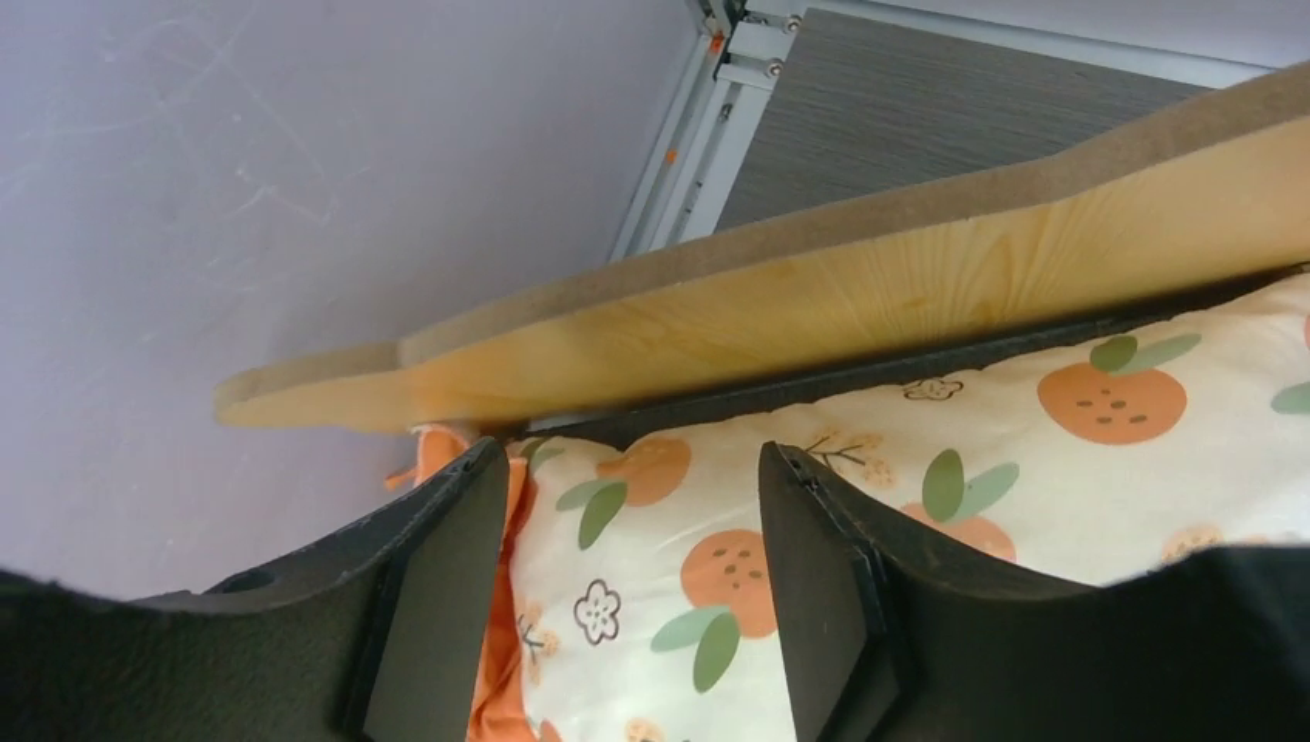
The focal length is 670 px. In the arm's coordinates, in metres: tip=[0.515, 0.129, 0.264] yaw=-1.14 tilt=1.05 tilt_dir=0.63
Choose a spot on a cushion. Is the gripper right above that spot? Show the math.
Cushion: at (1099, 456)
Where the gripper would land: (744, 460)
Offset right in the image ≈ 0.113 m
Offset up in the image ≈ 0.000 m
Image right, in the arm's axes = (cos(yaw), sin(yaw)) = (cos(-1.14), sin(-1.14)) = (0.418, -0.909)
Image up, in the arm's axes = (-sin(yaw), cos(yaw)) = (0.909, 0.418)
Move = offset right × image right + offset up × image up = 0.113 × (0.418, -0.909) + 0.000 × (0.909, 0.418) = (0.047, -0.103) m
Goal = tip + move = (0.515, 0.129) + (0.047, -0.103) = (0.562, 0.026) m
Distance to move = √(0.047² + (-0.103)²) = 0.113 m
Lined up (within 0.02 m)? 0.113 ≥ 0.02, so no
